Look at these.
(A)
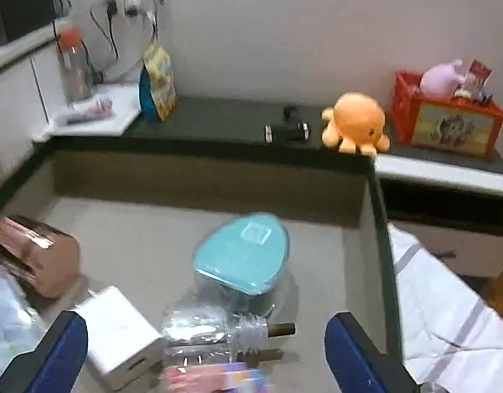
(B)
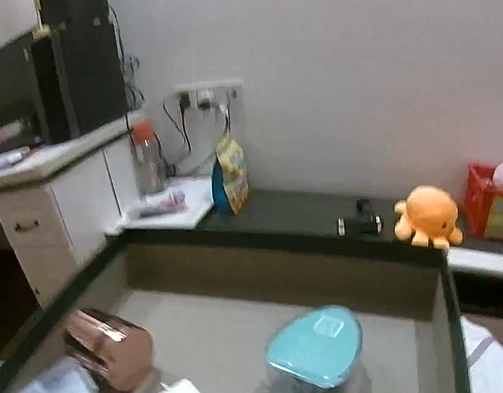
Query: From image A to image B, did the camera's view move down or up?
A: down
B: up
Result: B
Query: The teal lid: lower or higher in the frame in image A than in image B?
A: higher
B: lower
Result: A
